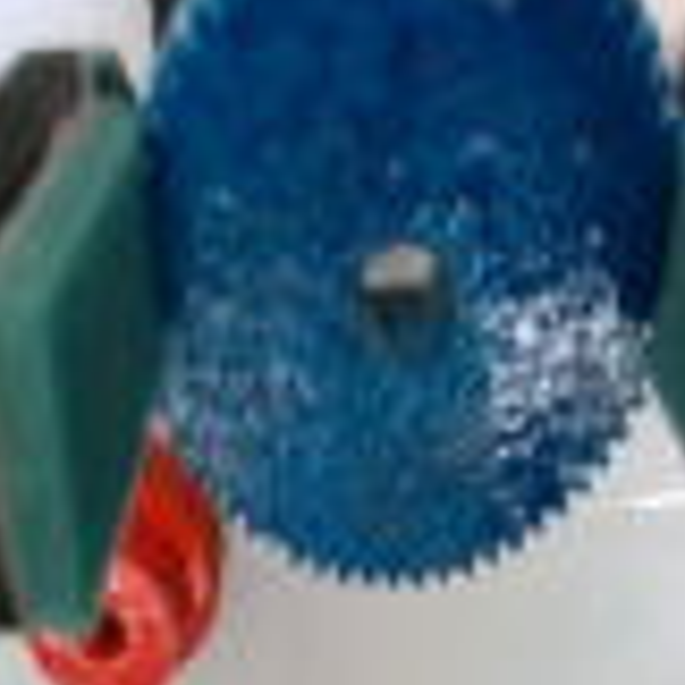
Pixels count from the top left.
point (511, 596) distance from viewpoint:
33.4 centimetres.
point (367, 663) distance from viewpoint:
33.8 centimetres.
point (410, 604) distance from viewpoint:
33.4 centimetres.
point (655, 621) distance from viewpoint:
34.2 centimetres.
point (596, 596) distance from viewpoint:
33.5 centimetres.
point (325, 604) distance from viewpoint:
33.3 centimetres.
